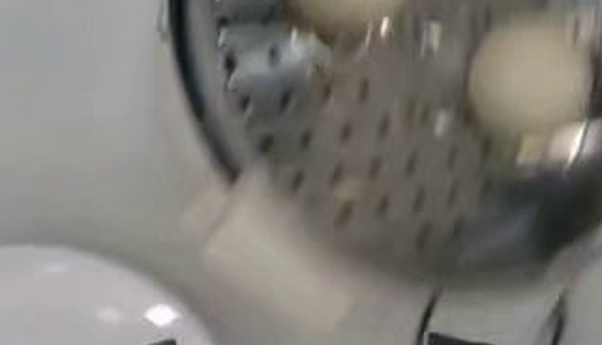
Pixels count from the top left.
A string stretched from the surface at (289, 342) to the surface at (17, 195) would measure 0.240 m.
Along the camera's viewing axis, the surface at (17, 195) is 0.436 m out.
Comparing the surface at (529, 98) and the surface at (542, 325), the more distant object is the surface at (542, 325).
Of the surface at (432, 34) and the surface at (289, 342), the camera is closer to the surface at (432, 34).
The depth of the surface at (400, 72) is 0.371 m.
